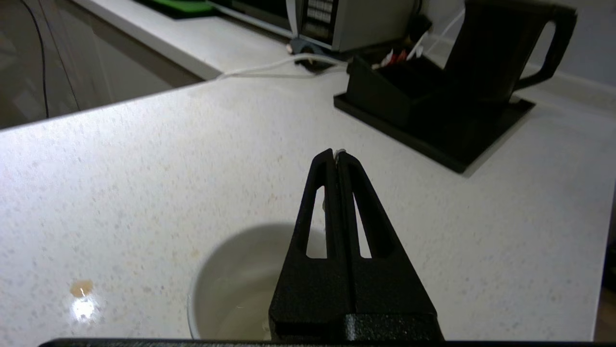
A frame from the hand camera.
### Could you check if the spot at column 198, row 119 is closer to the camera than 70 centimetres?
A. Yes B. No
A

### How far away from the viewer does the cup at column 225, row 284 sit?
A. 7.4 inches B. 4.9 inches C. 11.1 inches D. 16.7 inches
A

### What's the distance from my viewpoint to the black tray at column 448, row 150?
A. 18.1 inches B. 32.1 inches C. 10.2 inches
A

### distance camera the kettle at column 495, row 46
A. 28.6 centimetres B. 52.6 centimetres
B

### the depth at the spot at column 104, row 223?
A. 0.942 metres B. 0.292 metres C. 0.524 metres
B

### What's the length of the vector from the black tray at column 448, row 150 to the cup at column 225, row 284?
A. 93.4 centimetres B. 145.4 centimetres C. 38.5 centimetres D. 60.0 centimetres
C

